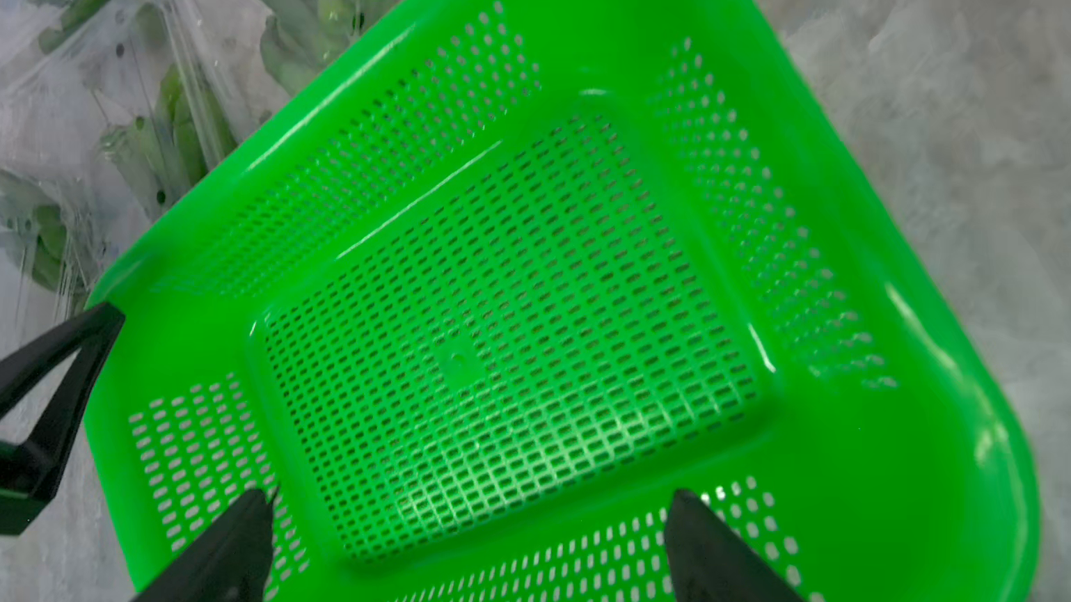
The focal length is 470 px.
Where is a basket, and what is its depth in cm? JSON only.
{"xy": [545, 283], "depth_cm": 26.5}
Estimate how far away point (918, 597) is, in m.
0.148
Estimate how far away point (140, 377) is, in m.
0.285
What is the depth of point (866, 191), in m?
0.140
